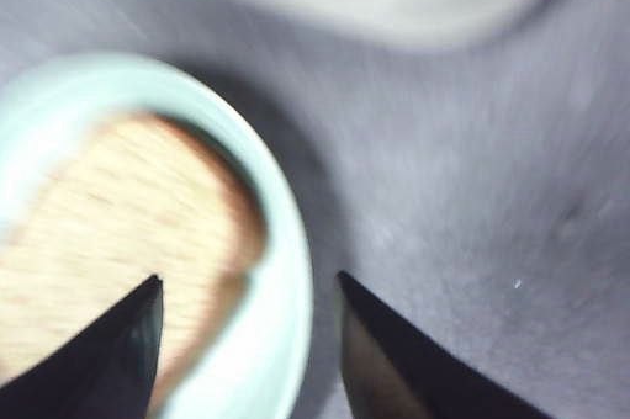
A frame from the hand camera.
- To measure how far the bread at 146,202 is from the gripper, holding the tape's zero end at the bread at 146,202, which way would the tape run as seen from the camera, left or right?
= right
- After exchanging the two side halves of this picture, would the right half contain the bread at 146,202?
= yes
